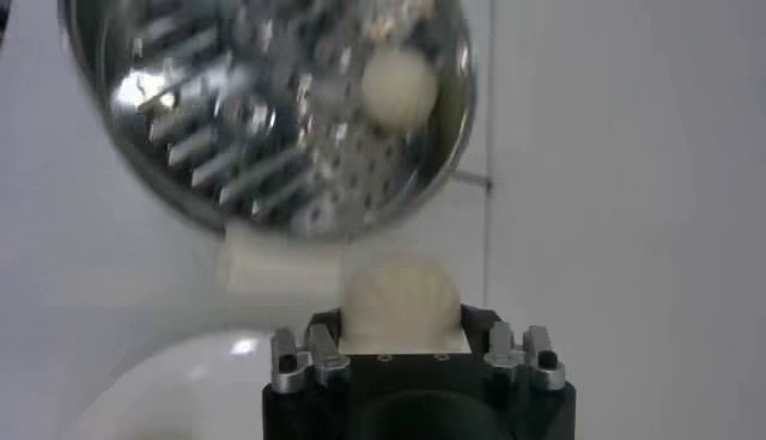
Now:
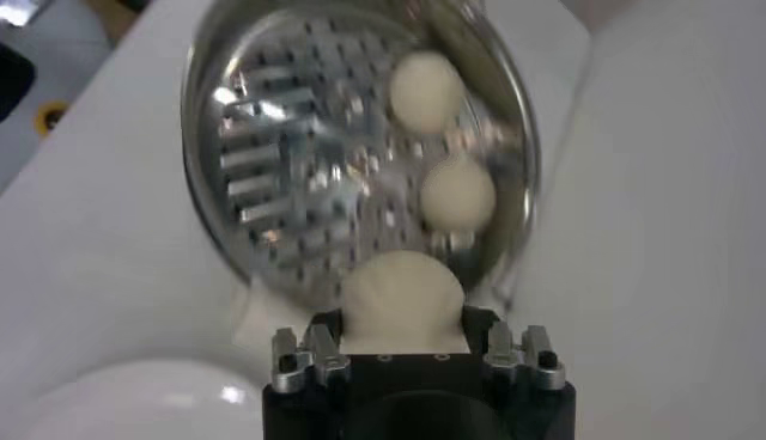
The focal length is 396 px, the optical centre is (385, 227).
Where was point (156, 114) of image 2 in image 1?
[74, 118]
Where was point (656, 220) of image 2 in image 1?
[602, 54]
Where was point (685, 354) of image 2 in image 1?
[657, 169]
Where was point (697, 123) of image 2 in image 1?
out of view
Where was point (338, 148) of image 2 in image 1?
[264, 84]
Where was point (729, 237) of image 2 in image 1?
[672, 43]
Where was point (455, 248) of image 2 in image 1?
[410, 139]
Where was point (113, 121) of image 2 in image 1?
[33, 140]
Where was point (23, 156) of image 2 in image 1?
out of view
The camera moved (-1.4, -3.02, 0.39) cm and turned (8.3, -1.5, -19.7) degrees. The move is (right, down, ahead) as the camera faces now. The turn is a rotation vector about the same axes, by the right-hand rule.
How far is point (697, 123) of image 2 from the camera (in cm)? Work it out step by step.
In image 1: out of view, so can't triangulate
Depth by eye ≈ 50.3 cm
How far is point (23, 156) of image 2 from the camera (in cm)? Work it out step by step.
In image 1: out of view, so can't triangulate
Depth by eye ≈ 76.8 cm
